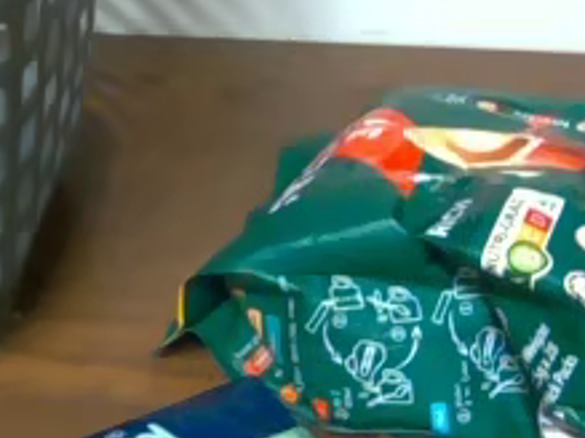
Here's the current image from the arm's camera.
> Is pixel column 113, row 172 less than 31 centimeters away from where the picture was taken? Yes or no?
no
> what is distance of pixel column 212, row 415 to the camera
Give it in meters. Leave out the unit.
0.252
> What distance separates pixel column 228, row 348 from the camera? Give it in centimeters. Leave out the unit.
32.7
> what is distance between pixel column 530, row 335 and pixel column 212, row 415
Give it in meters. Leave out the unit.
0.106
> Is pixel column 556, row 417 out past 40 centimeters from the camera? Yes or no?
no
